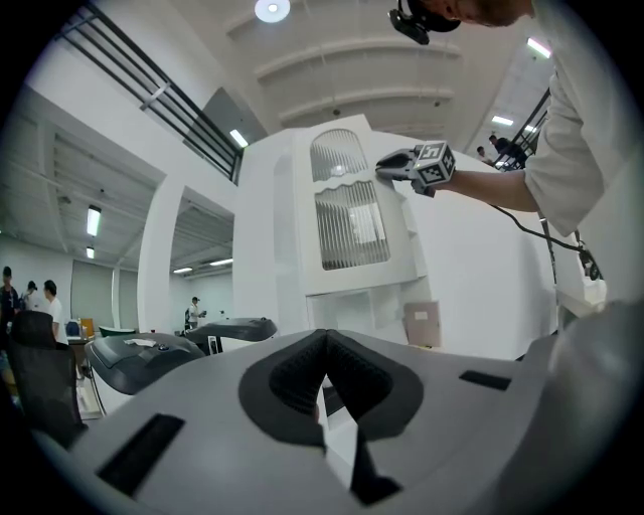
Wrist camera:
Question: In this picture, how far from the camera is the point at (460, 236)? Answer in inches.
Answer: 39.8

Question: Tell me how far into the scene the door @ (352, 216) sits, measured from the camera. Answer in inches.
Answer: 17.4

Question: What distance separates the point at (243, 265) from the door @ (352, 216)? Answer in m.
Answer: 1.585

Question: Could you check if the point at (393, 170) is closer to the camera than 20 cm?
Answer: No

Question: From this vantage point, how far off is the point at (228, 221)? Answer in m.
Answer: 2.040

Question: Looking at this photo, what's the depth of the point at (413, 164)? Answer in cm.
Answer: 31.8

